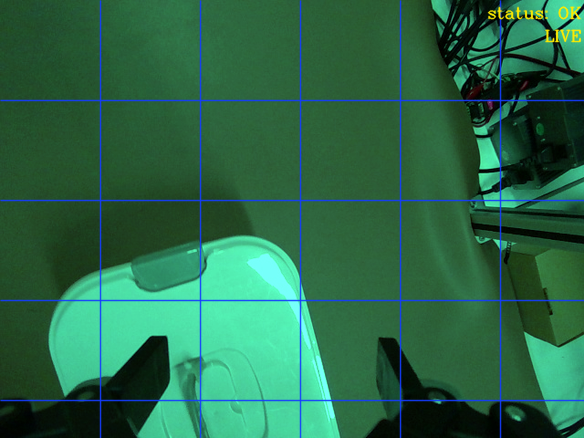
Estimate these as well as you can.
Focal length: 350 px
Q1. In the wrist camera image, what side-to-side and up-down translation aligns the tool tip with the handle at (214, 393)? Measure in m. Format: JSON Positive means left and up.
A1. {"left_m": 0.071, "up_m": -0.127}

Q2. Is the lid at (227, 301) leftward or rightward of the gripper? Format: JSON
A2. {"result": "left"}

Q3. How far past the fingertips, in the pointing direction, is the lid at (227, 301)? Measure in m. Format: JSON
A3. {"result_m": 0.182}

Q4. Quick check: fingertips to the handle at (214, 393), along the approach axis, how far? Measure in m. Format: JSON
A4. {"result_m": 0.181}

